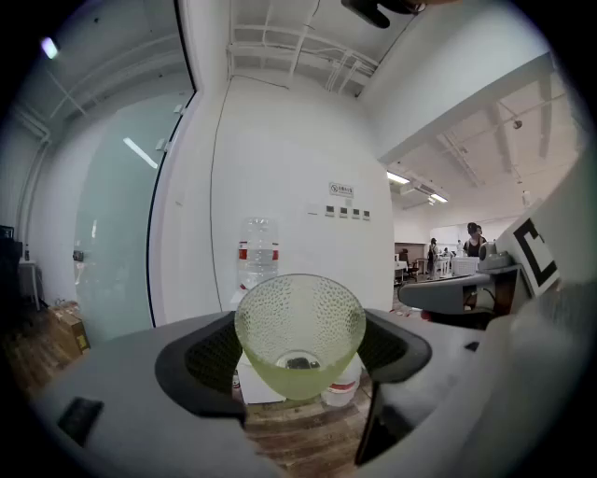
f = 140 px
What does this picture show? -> A fisheye view from a gripper shows a translucent, pale green textured cup between its dark jaws, in a white room with a glass panel on the left and people in the background on the right.
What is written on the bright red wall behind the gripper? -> The wall behind the gripper is white, not red, and the writing on its small sign is too small to read.
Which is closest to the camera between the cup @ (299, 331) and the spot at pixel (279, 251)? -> The nearer one is the cup @ (299, 331).
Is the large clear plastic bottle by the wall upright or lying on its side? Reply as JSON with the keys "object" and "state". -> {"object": "large clear plastic bottle", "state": "upright"}
